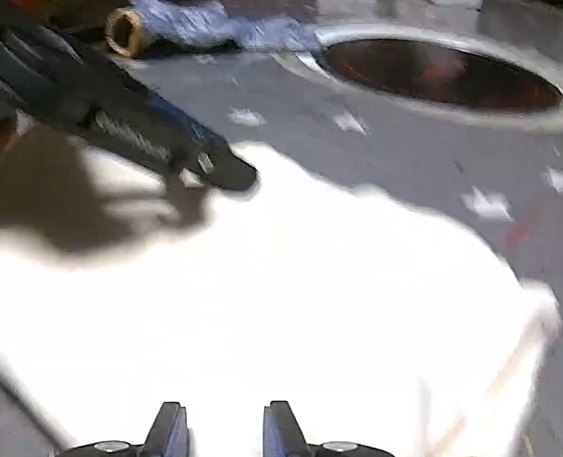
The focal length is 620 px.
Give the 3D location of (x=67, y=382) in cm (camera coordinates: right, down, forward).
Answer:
(-6.7, 4.8, 18.4)

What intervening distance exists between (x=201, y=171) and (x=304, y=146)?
0.474 feet

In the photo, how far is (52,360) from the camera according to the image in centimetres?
19.2

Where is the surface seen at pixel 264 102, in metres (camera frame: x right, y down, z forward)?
(-0.011, -0.089, 0.438)

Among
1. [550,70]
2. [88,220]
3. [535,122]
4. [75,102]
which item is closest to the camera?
[75,102]

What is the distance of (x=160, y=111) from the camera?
0.222 m

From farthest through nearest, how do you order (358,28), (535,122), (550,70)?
(358,28), (550,70), (535,122)

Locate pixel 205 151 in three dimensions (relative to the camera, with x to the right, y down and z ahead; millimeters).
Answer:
(-29, -30, 241)

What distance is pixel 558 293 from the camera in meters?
0.266

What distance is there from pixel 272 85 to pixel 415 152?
141 mm

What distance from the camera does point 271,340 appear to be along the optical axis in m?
0.205

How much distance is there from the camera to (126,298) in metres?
0.219

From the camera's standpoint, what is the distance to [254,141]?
1.244ft

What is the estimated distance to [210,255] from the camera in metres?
0.242

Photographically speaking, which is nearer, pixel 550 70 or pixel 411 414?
pixel 411 414

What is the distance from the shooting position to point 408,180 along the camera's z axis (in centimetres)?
34.9

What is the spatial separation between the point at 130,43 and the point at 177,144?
0.325m

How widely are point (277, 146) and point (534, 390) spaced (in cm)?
21.8

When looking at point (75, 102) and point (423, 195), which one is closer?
point (75, 102)

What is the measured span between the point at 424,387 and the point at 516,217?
0.168 meters

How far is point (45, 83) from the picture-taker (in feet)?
0.602

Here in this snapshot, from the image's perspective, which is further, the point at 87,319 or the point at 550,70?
the point at 550,70

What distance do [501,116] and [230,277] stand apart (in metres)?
0.323
